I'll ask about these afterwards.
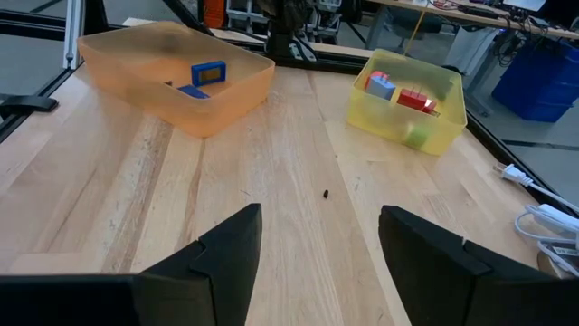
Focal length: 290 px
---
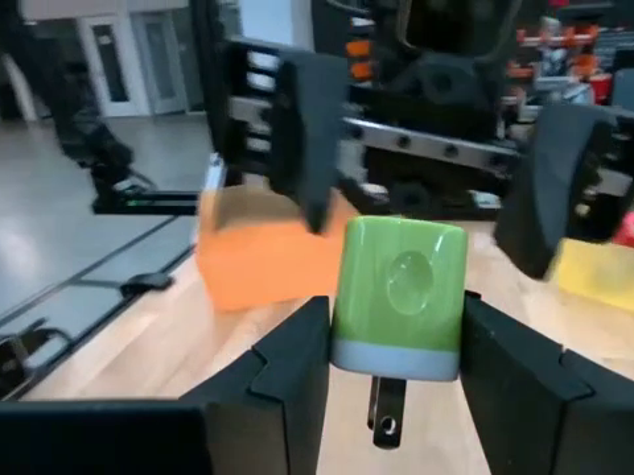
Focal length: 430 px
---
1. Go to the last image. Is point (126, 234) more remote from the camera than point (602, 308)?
yes
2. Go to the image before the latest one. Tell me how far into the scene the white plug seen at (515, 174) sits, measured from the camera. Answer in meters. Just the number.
0.444
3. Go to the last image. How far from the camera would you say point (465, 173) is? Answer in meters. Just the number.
0.189
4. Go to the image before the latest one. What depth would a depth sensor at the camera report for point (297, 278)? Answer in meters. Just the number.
0.278
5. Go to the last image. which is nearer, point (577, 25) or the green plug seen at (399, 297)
green plug seen at (399, 297)
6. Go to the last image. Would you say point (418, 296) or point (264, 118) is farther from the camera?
point (264, 118)
